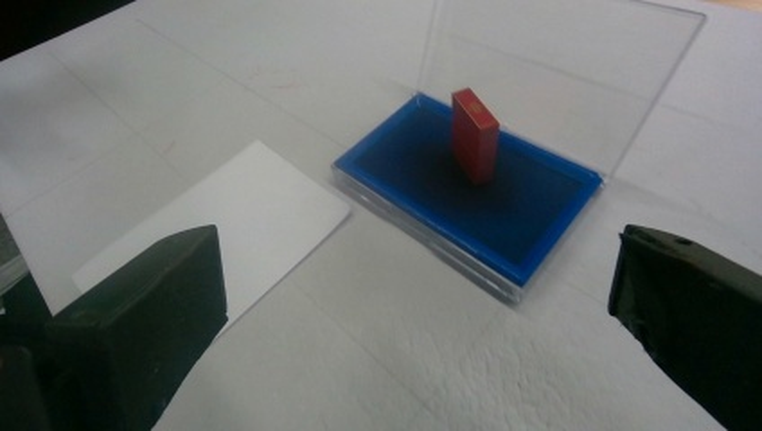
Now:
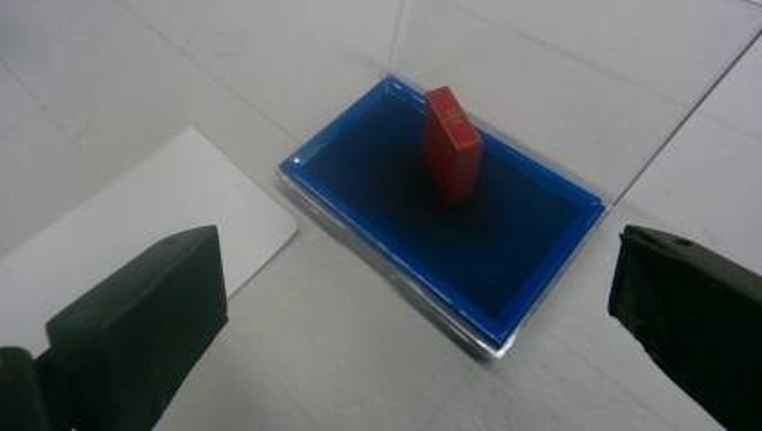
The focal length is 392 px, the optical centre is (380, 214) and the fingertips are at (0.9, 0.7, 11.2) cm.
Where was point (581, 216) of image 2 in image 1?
[583, 188]
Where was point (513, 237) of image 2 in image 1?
[528, 206]
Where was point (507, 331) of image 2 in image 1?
[528, 274]
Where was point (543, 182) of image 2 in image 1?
[549, 163]
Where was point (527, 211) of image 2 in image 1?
[538, 185]
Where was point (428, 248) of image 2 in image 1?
[459, 215]
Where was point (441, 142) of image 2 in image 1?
[466, 129]
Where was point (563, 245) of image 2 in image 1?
[569, 209]
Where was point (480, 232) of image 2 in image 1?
[501, 203]
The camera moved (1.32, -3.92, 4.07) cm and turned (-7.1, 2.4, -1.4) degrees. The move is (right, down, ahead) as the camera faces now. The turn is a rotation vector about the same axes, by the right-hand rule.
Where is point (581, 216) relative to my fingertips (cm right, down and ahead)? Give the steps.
Same point in image 1: (583, 188)
Lens distortion: small
Without the rotation = (583, 188) rotated by (7.1, -2.4, 1.4) degrees = (567, 144)
Disparity in y = 144 − 216 = -72 px
Pixels from centre = 144 − 214 = -70 px
Depth = (focal length × move down − pixels from centre × move ahead) ÷ disparity = (392 × (-3.92) − (-70) × 4.07) ÷ (-72) = (-1536.64 − (-284.9)) ÷ (-72) = -1251.74 ÷ (-72) = 17.4 cm
Right of the camera = (x − centre x) × depth ÷ focal length = (581 − 380) × 17.4 ÷ 392 = 8.9 cm
Down from the camera = (y − centre y) × depth ÷ focal length = (216 − 214) × 17.4 ÷ 392 = 0.1 cm
Offset = (right, down, depth) − fingertips = (8.9, 0.1, 17.4) − (0.9, 0.7, 11.2) = (8.0, -0.6, 6.2) cm
Between the fingers? no
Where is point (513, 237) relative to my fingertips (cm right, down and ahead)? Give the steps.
Same point in image 1: (528, 206)
Lens distortion: small
Without the rotation = (528, 206) rotated by (7.1, -2.4, 1.4) degrees = (512, 161)
Disparity in y = 161 − 237 = -76 px
Pixels from centre = 161 − 214 = -53 px
Depth = (focal length × move down − pixels from centre × move ahead) ÷ disparity = (392 × (-3.92) − (-53) × 4.07) ÷ (-76) = (-1536.64 − (-215.71)) ÷ (-76) = -1320.93 ÷ (-76) = 17.4 cm
Right of the camera = (x − centre x) × depth ÷ focal length = (513 − 380) × 17.4 ÷ 392 = 5.9 cm
Down from the camera = (y − centre y) × depth ÷ focal length = (237 − 214) × 17.4 ÷ 392 = 1.0 cm
Offset = (right, down, depth) − fingertips = (5.9, 1.0, 17.4) − (0.9, 0.7, 11.2) = (5.0, 0.3, 6.2) cm
Between the fingers? no
